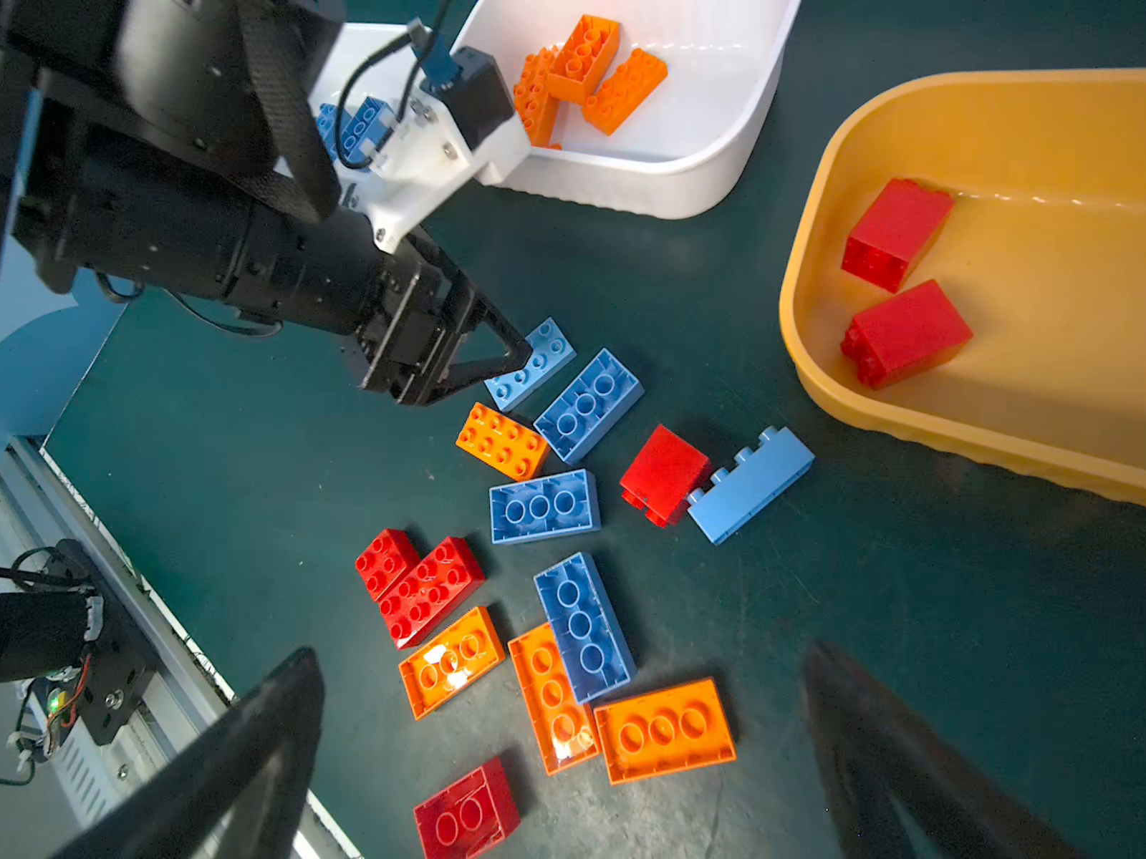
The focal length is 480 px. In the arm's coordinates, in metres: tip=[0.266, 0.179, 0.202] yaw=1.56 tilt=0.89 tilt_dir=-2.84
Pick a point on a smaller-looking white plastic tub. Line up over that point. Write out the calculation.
Smaller-looking white plastic tub: at (665, 168)
Going straight down, the gripper lands at: (673, 640)
Gap right in the picture ≈ 0.025 m
Gap up in the picture ≈ 0.239 m
Picture right, in the arm's axes = (cos(yaw), sin(yaw)) = (cos(1.56), sin(1.56)) = (0.011, 1.000)
Picture up, in the arm's axes = (-sin(yaw), cos(yaw)) = (-1.000, 0.011)
Move = gap right · picture right + gap up · picture up = 0.025 · (0.011, 1.000) + 0.239 · (-1.000, 0.011) = (-0.239, 0.028) m
New position = tip + move = (0.266, 0.179) + (-0.239, 0.028) = (0.027, 0.207) m
Length of the move = √((-0.239)² + 0.028²) = 0.241 m
Lined up to begin with (within 0.02 m)? 0.241 ≥ 0.02, so no
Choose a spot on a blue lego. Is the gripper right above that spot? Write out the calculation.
Blue lego: at (770, 469)
Going straight down, the gripper lands at: (673, 640)
Gap right in the picture ≈ 0.059 m
Gap up in the picture ≈ 0.076 m
Picture right, in the arm's axes = (cos(yaw), sin(yaw)) = (cos(1.56), sin(1.56)) = (0.011, 1.000)
Picture up, in the arm's axes = (-sin(yaw), cos(yaw)) = (-1.000, 0.011)
Move = gap right · picture right + gap up · picture up = 0.059 · (0.011, 1.000) + 0.076 · (-1.000, 0.011) = (-0.075, 0.060) m
New position = tip + move = (0.266, 0.179) + (-0.075, 0.060) = (0.191, 0.239) m
Length of the move = √((-0.075)² + 0.060²) = 0.096 m
Lined up (within 0.02 m)? 0.096 ≥ 0.02, so no
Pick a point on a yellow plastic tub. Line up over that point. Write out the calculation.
Yellow plastic tub: at (1080, 258)
Going straight down, the gripper lands at: (673, 640)
Gap right in the picture ≈ 0.220 m
Gap up in the picture ≈ 0.171 m
Picture right, in the arm's axes = (cos(yaw), sin(yaw)) = (cos(1.56), sin(1.56)) = (0.011, 1.000)
Picture up, in the arm's axes = (-sin(yaw), cos(yaw)) = (-1.000, 0.011)
Move = gap right · picture right + gap up · picture up = 0.220 · (0.011, 1.000) + 0.171 · (-1.000, 0.011) = (-0.169, 0.222) m
New position = tip + move = (0.266, 0.179) + (-0.169, 0.222) = (0.097, 0.401) m
Length of the move = √((-0.169)² + 0.222²) = 0.279 m
Lined up to begin with (within 0.02 m)? 0.279 ≥ 0.02, so no
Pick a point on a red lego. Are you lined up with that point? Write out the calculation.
Red lego: at (913, 332)
Going straight down, the gripper lands at: (673, 640)
Gap right in the picture ≈ 0.133 m
Gap up in the picture ≈ 0.133 m
Picture right, in the arm's axes = (cos(yaw), sin(yaw)) = (cos(1.56), sin(1.56)) = (0.011, 1.000)
Picture up, in the arm's axes = (-sin(yaw), cos(yaw)) = (-1.000, 0.011)
Move = gap right · picture right + gap up · picture up = 0.133 · (0.011, 1.000) + 0.133 · (-1.000, 0.011) = (-0.132, 0.134) m
New position = tip + move = (0.266, 0.179) + (-0.132, 0.134) = (0.134, 0.313) m
Length of the move = √((-0.132)² + 0.134²) = 0.188 m
Lined up (within 0.02 m)? 0.188 ≥ 0.02, so no
